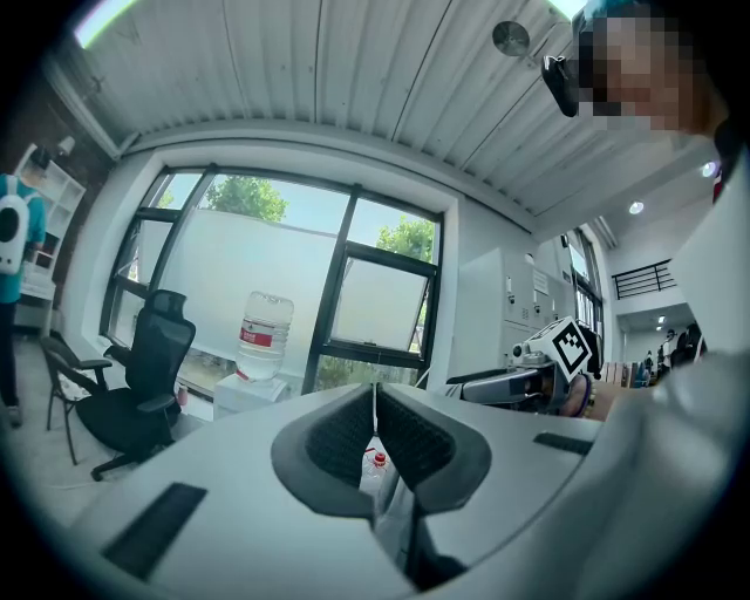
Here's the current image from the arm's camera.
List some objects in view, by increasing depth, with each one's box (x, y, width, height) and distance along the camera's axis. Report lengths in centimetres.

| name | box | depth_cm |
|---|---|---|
| clear bottle | [236, 291, 58, 90] | 76.4 |
| white locker cabinet | [503, 251, 30, 75] | 99.6 |
| white locker cabinet | [449, 248, 58, 128] | 107.8 |

